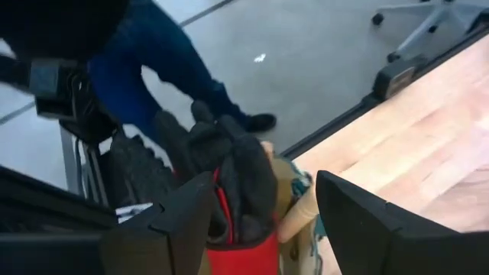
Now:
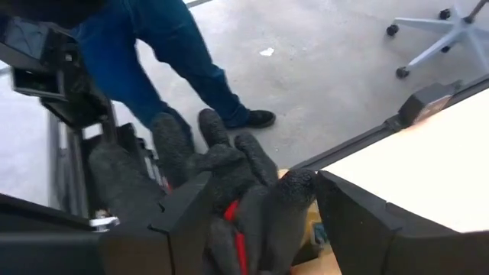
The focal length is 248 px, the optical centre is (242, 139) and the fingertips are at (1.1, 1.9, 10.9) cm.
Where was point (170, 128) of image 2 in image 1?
[167, 120]
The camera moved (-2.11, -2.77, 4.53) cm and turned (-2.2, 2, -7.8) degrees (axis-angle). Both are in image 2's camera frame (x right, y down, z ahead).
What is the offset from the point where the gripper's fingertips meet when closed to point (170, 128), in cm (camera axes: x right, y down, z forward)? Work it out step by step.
Same point in image 1: (167, 120)
Lens distortion: small
Without the rotation = (167, 120) rotated by (2.2, -2, 7.8) degrees = (161, 99)
Shift in y = 99 - 128 = -29 px
Pixels from centre = 99 - 139 = -40 px
Depth = (focal length × move down - pixels from centre × move ahead) / shift = (248 × (-2.77) - (-40) × 4.53) / (-29) = (-686.96 - (-181.2)) / (-29) = -505.76 / (-29) = 17.4 cm
Right of the camera = (x - centre x) × depth / focal length = (170 - 242) × 17.4 / 248 = -5.1 cm
Down from the camera = (y - centre y) × depth / focal length = (128 - 139) × 17.4 / 248 = -0.8 cm
From the fingertips = (right, down, depth) - fingertips = (-5.1, -0.8, 17.4) - (1.1, 1.9, 10.9) = (-6.2, -2.7, 6.5) cm
Would closing now pinch that exact spot? no
